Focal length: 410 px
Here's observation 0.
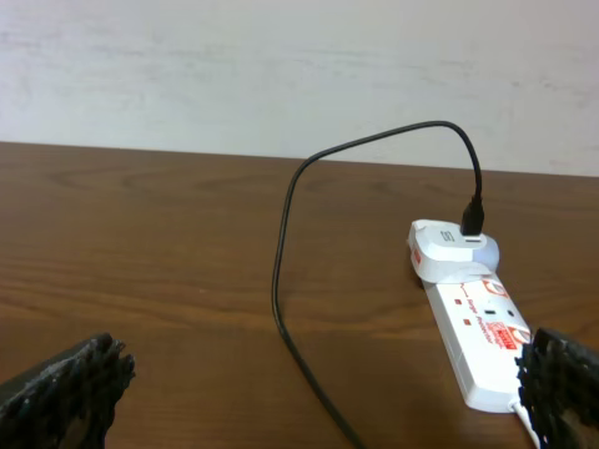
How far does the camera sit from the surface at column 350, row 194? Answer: Maybe 20.2 inches.
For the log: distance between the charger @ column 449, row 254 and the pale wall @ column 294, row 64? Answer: Best guess: 13.4 inches.
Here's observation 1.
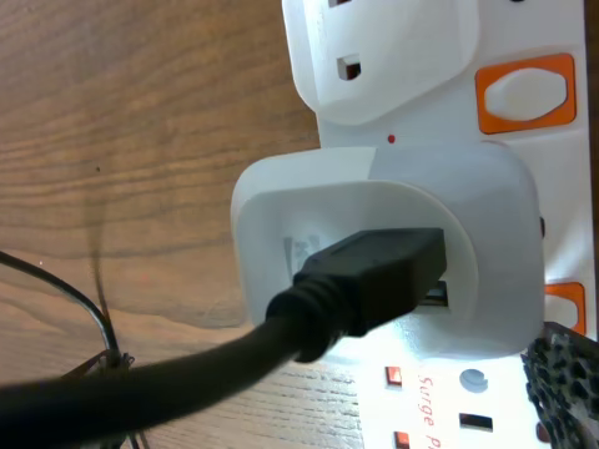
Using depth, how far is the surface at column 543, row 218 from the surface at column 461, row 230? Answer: About 1.5 inches.
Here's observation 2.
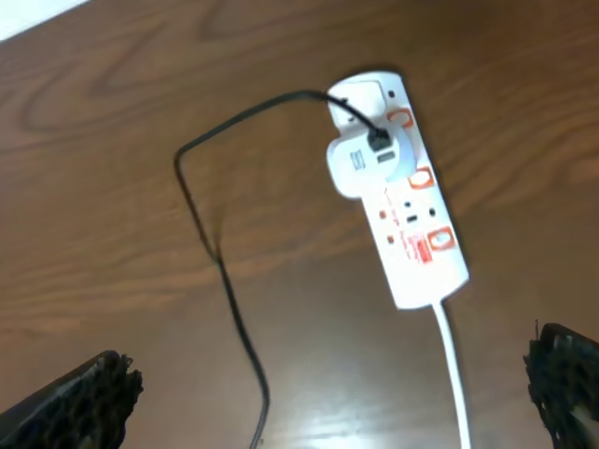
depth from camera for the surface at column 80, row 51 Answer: About 18.0 inches.
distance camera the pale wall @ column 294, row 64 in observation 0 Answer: The depth is 21.1 inches.
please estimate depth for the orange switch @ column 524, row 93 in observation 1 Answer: Depth: 3.5 inches.
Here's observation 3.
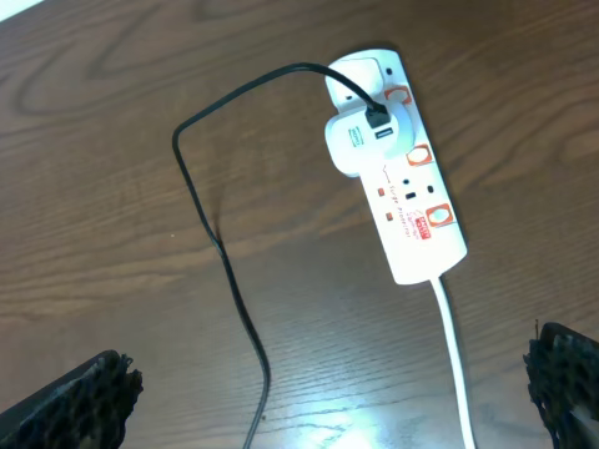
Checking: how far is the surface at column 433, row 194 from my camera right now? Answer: Somewhere near 13.1 inches.
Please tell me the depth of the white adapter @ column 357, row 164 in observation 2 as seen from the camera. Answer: I'd say 12.5 inches.
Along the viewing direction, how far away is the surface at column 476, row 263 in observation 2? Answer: Maybe 13.5 inches.
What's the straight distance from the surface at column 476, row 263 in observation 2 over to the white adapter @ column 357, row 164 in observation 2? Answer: ~5.4 inches
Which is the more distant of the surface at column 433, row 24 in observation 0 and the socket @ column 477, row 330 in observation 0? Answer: Farther: the surface at column 433, row 24 in observation 0
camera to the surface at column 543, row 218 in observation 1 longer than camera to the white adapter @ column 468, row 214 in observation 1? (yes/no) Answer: yes
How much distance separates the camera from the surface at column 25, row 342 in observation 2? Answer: The surface at column 25, row 342 in observation 2 sits about 18.0 inches away.
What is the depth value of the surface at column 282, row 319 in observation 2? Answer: Approximately 15.1 inches.
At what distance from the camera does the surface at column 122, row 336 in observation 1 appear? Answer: Around 8.5 inches.
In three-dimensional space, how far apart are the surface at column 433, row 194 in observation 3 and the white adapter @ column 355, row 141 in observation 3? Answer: ~3.2 inches
